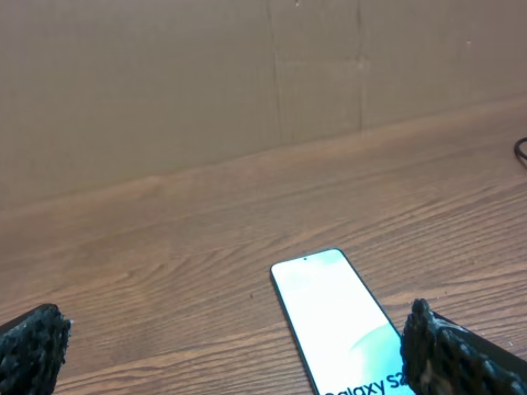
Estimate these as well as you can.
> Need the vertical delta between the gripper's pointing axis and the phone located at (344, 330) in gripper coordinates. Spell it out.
down fourteen centimetres
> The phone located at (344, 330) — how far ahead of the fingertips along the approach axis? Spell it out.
thirteen centimetres
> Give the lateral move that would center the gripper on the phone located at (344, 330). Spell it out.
right eight centimetres
